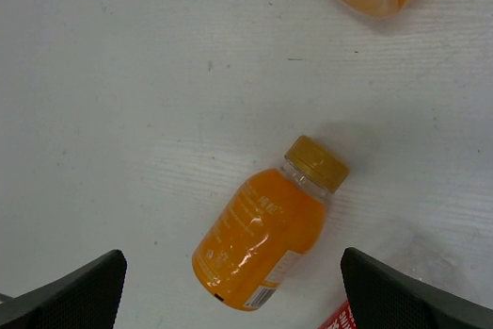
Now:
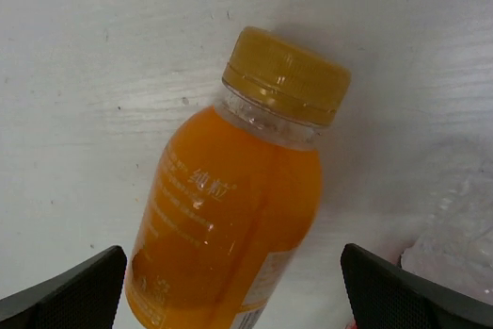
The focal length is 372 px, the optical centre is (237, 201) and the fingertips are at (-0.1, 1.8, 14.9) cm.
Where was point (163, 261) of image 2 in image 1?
[228, 242]
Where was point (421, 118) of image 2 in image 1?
[383, 203]
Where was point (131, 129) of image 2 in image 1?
[215, 171]
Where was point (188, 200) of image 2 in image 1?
[254, 210]
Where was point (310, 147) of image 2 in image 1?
[321, 201]
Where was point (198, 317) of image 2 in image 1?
[238, 280]
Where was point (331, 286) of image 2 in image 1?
[314, 304]
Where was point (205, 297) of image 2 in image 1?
[246, 268]
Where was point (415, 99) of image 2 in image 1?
[381, 192]
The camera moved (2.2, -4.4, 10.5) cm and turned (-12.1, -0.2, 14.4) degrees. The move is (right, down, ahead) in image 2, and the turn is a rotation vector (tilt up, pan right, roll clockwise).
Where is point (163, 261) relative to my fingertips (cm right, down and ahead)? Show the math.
Match in image 1: (228, 242)
Lens distortion: small
Corrected for the turn = (228, 242) rotated by (12.1, 0.2, -14.4) degrees = (230, 165)
Parallax in y = 165 - 261 = -96 px
Pixels from centre = 165 - 201 = -36 px
Depth = (focal length * move down - pixels from centre * move ahead) / parallax = (372 * (-4.4) - (-36) * 10.5) / (-96) = (-1636.8 - (-378)) / (-96) = -1258.8 / (-96) = 13.1 cm
Right of the camera = (x - centre x) * depth / focal length = (163 - 237) * 13.1 / 372 = -2.6 cm
Down from the camera = (y - centre y) * depth / focal length = (261 - 201) * 13.1 / 372 = 2.1 cm
From the fingertips = (right, down, depth) - fingertips = (-2.6, 2.1, 13.1) - (-0.1, 1.8, 14.9) = (-2.5, 0.3, -1.8) cm
Between the fingers? maybe
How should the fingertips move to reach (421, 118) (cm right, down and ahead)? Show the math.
Match in image 1: (383, 203)
Lens distortion: small
Corrected for the turn = (383, 203) rotated by (12.1, 0.2, -14.4) degrees = (375, 86)
Parallax in x = 375 - 421 = -46 px
Pixels from centre = 375 - 237 = 138 px
Depth = (focal length * move right - pixels from centre * move ahead) / parallax = (372 * 2.2 - 138 * 10.5) / (-46) = (818.4 - 1449) / (-46) = -630.6 / (-46) = 13.7 cm
Right of the camera = (x - centre x) * depth / focal length = (421 - 237) * 13.7 / 372 = 6.8 cm
Down from the camera = (y - centre y) * depth / focal length = (118 - 201) * 13.7 / 372 = -3.1 cm
From the fingertips = (right, down, depth) - fingertips = (6.8, -3.1, 13.7) - (-0.1, 1.8, 14.9) = (6.9, -4.9, -1.2) cm
Between the fingers? no
